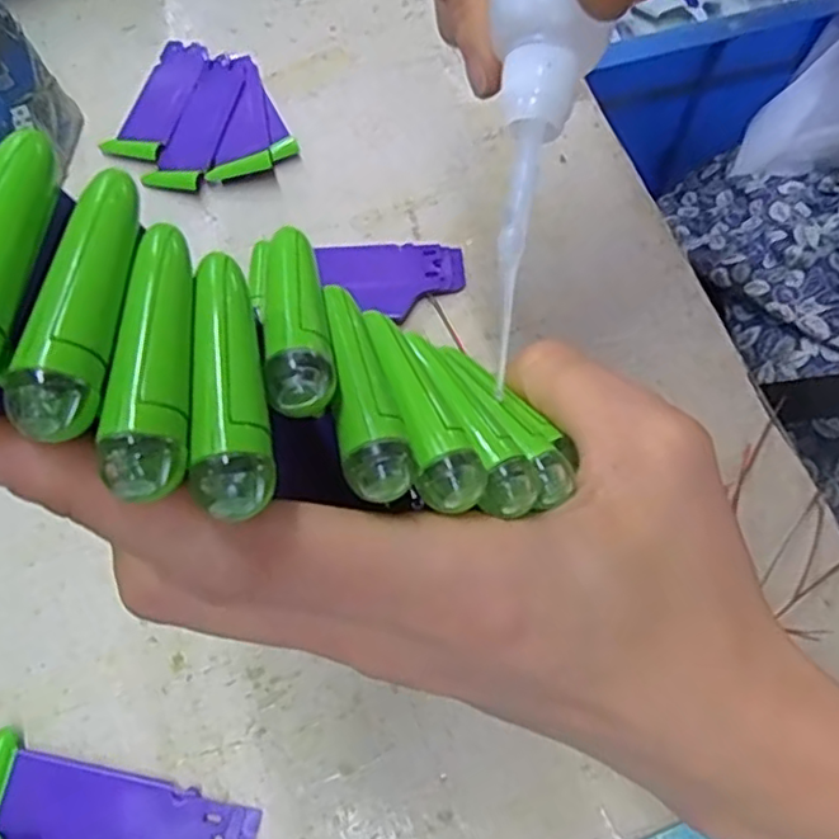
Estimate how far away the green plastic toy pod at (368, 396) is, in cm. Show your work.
Opposite edges: (327, 285), (393, 505)
True size ~ 4.1 cm
Size in pixels = sqrt((393 - 327)**2 + (505 - 285)**2) = 230 px
Focal length ~ 760 px
Distance = focal length * true size / size in pixels = 760 * 4.1 / 230 = 13.5 cm
